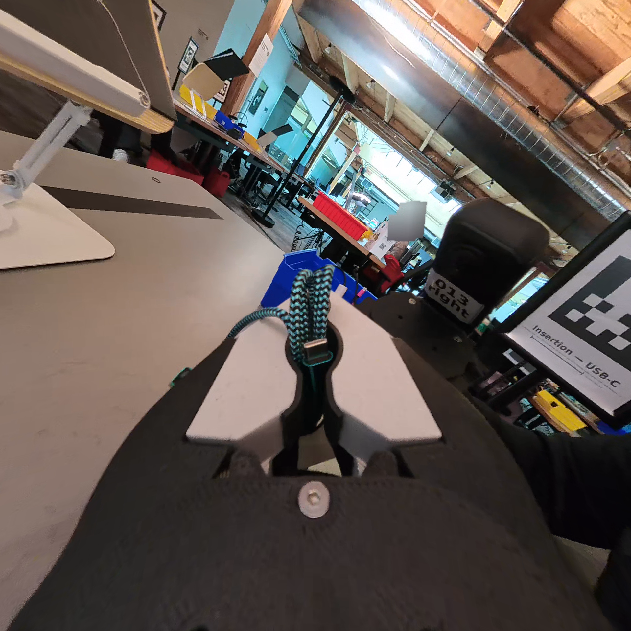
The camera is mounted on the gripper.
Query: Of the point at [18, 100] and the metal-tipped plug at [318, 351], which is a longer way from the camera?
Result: Looks like the point at [18, 100].
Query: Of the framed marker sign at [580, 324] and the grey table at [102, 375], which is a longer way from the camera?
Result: Looks like the framed marker sign.
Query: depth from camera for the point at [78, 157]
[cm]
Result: Close to 47.0 cm.
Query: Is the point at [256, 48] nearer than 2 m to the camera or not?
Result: No.
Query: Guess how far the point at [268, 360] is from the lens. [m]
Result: The camera is 0.086 m from the point at [268, 360].
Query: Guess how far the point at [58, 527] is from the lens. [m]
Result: It's about 0.146 m away.
